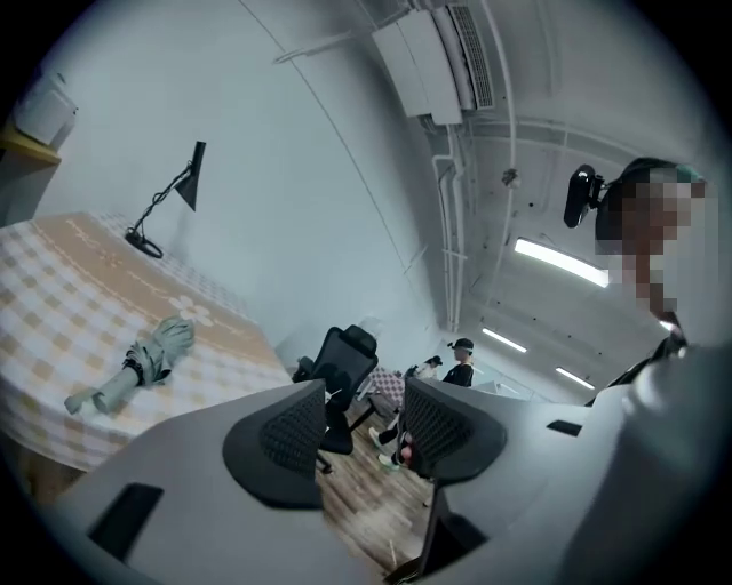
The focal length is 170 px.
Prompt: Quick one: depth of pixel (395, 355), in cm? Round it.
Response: 264 centimeters.

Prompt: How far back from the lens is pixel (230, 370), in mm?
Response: 377 millimeters.

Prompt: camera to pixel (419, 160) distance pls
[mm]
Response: 1483 millimeters.

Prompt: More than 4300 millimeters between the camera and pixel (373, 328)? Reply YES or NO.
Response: NO.

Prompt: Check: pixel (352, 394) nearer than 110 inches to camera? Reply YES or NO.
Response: YES.

